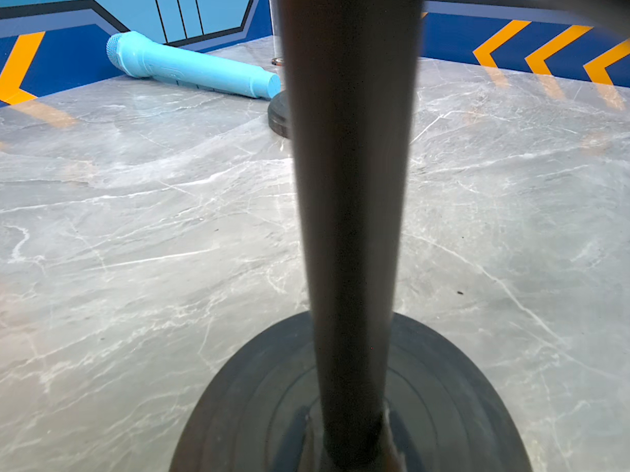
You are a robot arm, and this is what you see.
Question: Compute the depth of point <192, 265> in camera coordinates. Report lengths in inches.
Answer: 8 in

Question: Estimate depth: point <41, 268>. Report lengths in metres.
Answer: 0.20 m

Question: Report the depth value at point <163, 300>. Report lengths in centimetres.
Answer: 18 cm

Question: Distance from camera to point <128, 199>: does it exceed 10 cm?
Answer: yes

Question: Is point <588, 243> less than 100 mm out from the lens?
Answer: no

